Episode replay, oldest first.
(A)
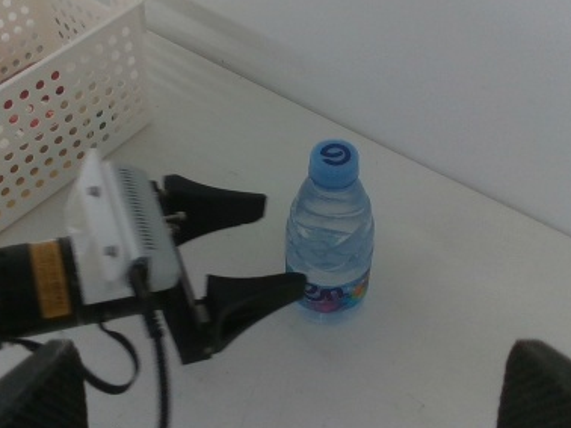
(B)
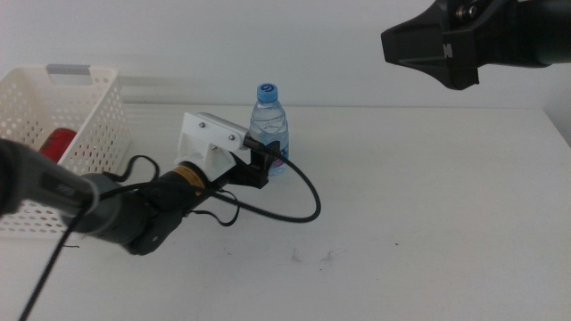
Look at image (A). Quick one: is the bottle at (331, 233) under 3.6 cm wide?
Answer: No.
